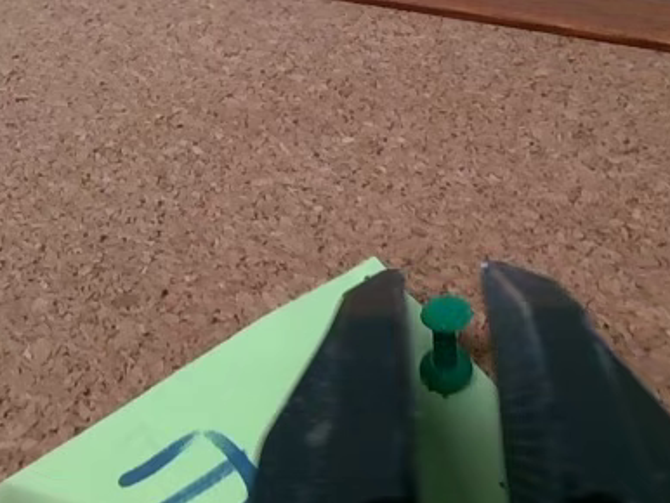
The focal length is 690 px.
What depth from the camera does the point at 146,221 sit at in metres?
0.130

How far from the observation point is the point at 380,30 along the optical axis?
0.160 meters

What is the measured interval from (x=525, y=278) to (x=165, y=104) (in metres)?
0.093

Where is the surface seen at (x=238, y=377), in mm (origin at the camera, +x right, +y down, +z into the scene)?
(-14, 19, 105)

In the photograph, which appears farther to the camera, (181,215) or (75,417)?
(181,215)

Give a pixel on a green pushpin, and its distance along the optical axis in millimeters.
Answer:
(443, 342), 96 millimeters

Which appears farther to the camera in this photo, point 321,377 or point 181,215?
point 181,215

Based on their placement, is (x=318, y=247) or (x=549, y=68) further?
(x=549, y=68)

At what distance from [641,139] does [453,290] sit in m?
0.051

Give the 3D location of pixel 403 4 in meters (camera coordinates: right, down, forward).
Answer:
(0.017, -0.061, 0.164)

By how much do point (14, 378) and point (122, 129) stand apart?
0.194ft

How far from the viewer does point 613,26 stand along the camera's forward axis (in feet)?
0.482

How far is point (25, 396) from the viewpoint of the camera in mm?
110

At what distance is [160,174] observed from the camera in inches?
5.42

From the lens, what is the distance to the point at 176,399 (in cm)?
10.5

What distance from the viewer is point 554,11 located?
0.153m

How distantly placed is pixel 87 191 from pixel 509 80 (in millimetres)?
90

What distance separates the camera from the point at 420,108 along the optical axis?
140 mm
